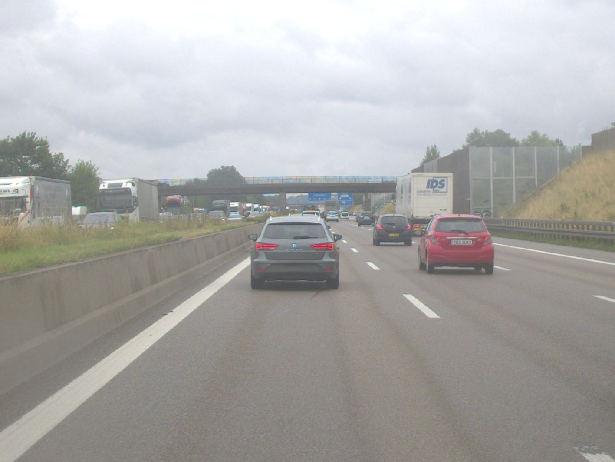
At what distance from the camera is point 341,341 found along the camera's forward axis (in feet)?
57.5

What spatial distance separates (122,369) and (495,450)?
5553 millimetres

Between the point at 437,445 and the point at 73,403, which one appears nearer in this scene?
the point at 437,445

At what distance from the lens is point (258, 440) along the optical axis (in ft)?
32.5

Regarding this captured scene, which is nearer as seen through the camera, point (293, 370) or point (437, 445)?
point (437, 445)

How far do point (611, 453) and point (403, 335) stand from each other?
891cm

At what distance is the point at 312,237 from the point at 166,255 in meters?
3.28

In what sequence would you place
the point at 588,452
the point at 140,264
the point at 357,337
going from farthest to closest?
the point at 140,264 > the point at 357,337 > the point at 588,452

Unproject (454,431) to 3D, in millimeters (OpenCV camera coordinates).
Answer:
(1023, 1383, 10344)

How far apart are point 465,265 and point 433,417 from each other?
984 inches

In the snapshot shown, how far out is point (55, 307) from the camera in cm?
1459

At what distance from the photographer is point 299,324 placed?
19.8 m

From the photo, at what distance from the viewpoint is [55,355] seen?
46.0 feet

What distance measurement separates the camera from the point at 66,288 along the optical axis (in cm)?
1546

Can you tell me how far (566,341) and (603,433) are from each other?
7497 millimetres

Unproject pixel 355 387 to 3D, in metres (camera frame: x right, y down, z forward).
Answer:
(0.42, 1.35, 12.97)

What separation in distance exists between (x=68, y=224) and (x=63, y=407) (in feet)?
48.5

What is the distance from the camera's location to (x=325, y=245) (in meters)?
27.2

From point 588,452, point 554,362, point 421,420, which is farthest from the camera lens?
point 554,362

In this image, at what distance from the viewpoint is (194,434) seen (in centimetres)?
1008

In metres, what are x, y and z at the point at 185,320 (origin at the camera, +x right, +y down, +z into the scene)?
(-1.66, 1.21, 20.35)

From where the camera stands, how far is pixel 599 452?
948 centimetres

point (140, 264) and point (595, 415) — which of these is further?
point (140, 264)
